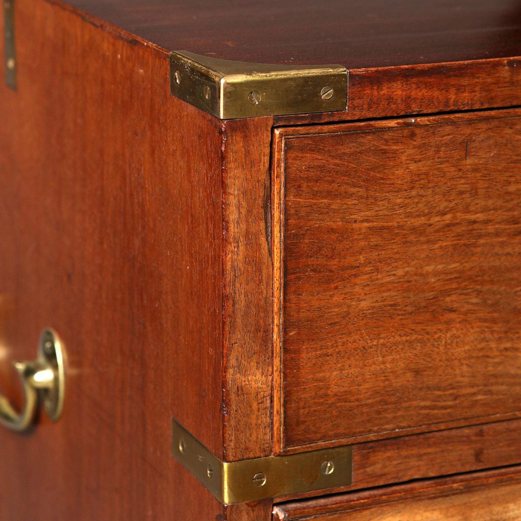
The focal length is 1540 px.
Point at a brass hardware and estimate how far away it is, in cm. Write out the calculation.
Position in the image: (262, 470)
Endpoints: (173, 456), (351, 476)
Span in the image = √((351 − 173)² + (476 − 456)²) = 179 px
Actual span ≈ 9.5 cm
Distance from the camera = focal length × actual span / span in the image = 1540 × 9.5 / 179 = 81.7 cm
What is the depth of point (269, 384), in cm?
79.3
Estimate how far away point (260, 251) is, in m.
0.775
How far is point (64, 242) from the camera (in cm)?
97.9
